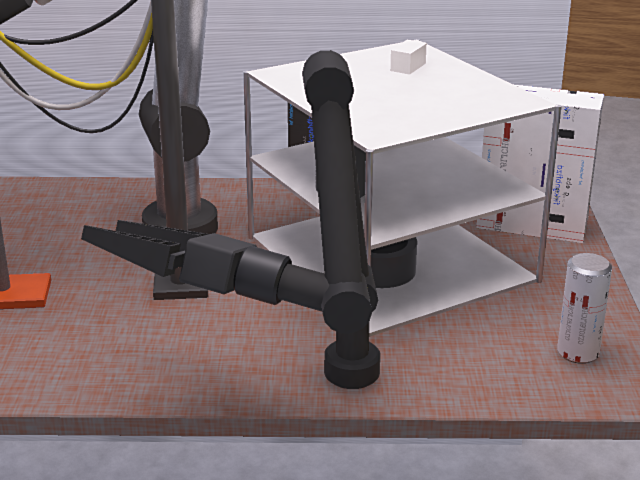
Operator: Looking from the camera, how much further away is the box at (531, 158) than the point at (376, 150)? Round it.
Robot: 1 foot.
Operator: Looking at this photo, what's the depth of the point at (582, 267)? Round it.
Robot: 4 feet.
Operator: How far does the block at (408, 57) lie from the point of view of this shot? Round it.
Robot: 5 feet.
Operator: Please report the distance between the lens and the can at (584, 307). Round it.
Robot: 4 feet.
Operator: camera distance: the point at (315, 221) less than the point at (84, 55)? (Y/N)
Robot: Y.
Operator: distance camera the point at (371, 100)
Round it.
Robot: 5 feet.
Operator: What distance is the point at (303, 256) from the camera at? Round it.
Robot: 5 feet.
